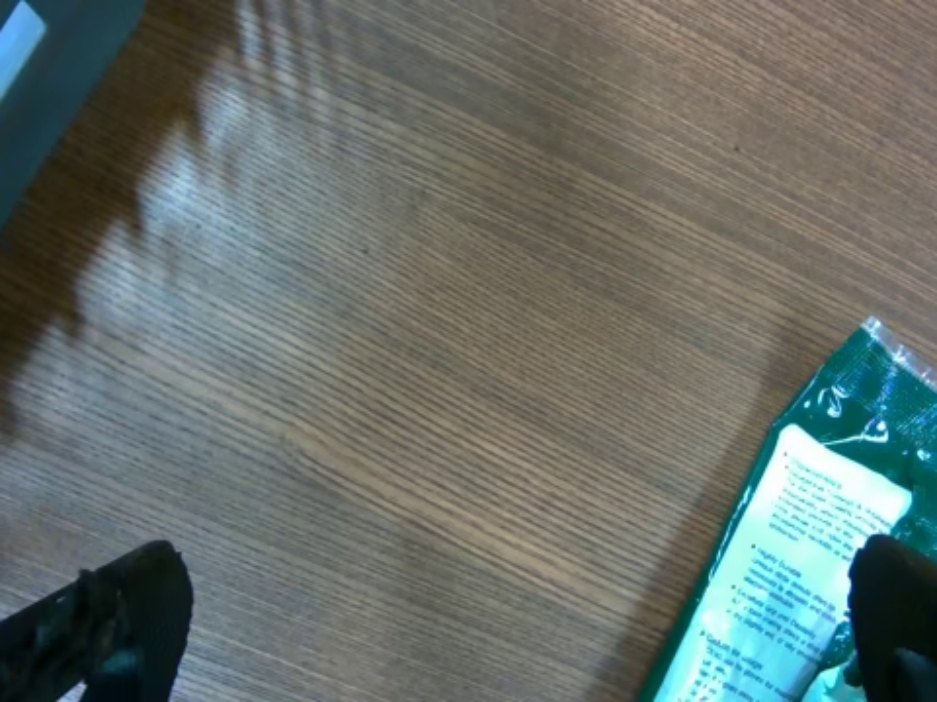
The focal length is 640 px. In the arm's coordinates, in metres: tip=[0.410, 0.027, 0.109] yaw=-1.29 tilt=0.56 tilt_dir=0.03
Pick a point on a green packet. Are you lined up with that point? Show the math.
Green packet: at (891, 459)
Where the gripper would land: (466, 481)
Offset right in the picture ≈ 0.153 m
Offset up in the picture ≈ 0.007 m
Picture right, in the arm's axes = (cos(yaw), sin(yaw)) = (cos(-1.29), sin(-1.29)) = (0.277, -0.961)
Picture up, in the arm's axes = (-sin(yaw), cos(yaw)) = (0.961, 0.277)
Move = offset right × picture right + offset up × picture up = 0.153 × (0.277, -0.961) + 0.007 × (0.961, 0.277) = (0.049, -0.145) m
Goal = tip + move = (0.410, 0.027) + (0.049, -0.145) = (0.459, -0.118) m
Length of the move = √(0.049² + (-0.145)²) = 0.153 m
Lined up (within 0.02 m)? 0.153 ≥ 0.02, so no
